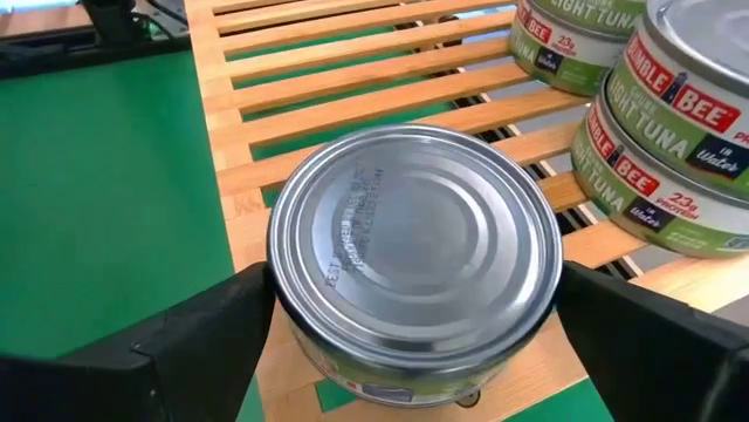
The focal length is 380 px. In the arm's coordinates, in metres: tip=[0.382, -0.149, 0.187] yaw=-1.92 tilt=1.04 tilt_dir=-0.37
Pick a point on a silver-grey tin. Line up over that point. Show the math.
Silver-grey tin: at (414, 238)
Going straight down, the gripper lands at: (415, 276)
Error right in the image ≈ -0.002 m
Error up in the image ≈ 0.000 m
Image right, in the arm's axes = (cos(yaw), sin(yaw)) = (cos(-1.92), sin(-1.92)) = (-0.342, -0.940)
Image up, in the arm's axes = (-sin(yaw), cos(yaw)) = (0.940, -0.342)
Move = error right * image right + error up * image up = -0.002 * (-0.342, -0.940) + 0.000 * (0.940, -0.342) = (0.001, 0.002) m
New position = tip + move = (0.382, -0.149) + (0.001, 0.002) = (0.383, -0.147) m
Distance to move = sqrt(0.001^2 + 0.002^2) = 0.002 m
Lined up to begin with (within 0.02 m)? 0.002 < 0.02, so yes
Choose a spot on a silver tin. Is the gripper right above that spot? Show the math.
Silver tin: at (698, 28)
Going straight down, the gripper lands at: (415, 276)
Error right in the image ≈ 0.095 m
Error up in the image ≈ 0.072 m
Image right, in the arm's axes = (cos(yaw), sin(yaw)) = (cos(-1.92), sin(-1.92)) = (-0.342, -0.940)
Image up, in the arm's axes = (-sin(yaw), cos(yaw)) = (0.940, -0.342)
Move = error right * image right + error up * image up = 0.095 * (-0.342, -0.940) + 0.072 * (0.940, -0.342) = (0.035, -0.114) m
New position = tip + move = (0.382, -0.149) + (0.035, -0.114) = (0.417, -0.263) m
Distance to move = sqrt(0.035^2 + (-0.114)^2) = 0.119 m
Lined up (within 0.02 m)? 0.119 >= 0.02, so no
